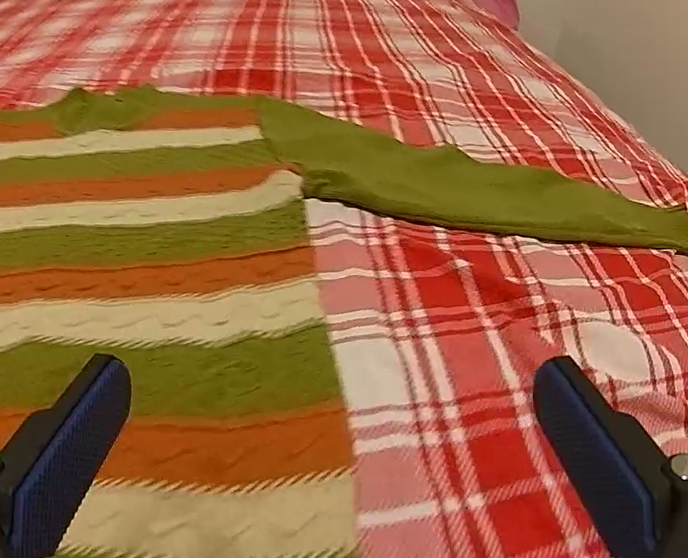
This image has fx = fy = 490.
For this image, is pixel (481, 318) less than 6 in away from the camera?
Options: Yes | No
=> No
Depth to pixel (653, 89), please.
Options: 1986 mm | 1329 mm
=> 1329 mm
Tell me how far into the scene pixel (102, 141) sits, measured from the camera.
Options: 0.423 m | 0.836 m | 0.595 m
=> 0.423 m
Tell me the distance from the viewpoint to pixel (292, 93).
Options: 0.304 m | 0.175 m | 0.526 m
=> 0.526 m
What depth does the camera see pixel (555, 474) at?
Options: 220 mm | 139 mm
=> 220 mm
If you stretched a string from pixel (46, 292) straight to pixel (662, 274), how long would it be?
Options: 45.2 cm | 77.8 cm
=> 45.2 cm
